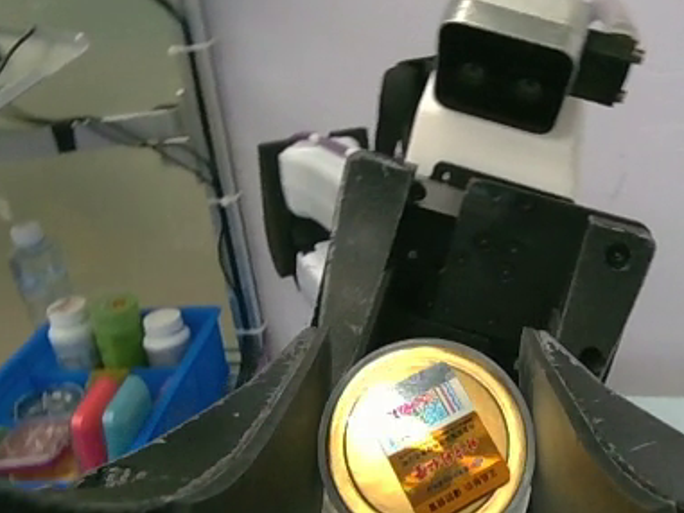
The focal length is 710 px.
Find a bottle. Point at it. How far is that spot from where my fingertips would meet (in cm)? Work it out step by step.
Where the fingertips would meet: at (427, 342), depth ≈ 14.9 cm
Bottle: at (40, 275), depth ≈ 80.6 cm
Ahead = object depth - fingertip depth = 80.6 - 14.9 = 65.7 cm
Right of the fingertips ≈ -45.3 cm
Down from the fingertips ≈ -0.2 cm
Straight-line distance = √(ahead² + right² + down²) = √(65.7² + (-45.3)² + (-0.2)²) = 79.8 cm
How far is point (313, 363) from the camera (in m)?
0.132
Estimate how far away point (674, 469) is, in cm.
8.1
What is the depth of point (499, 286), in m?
0.237
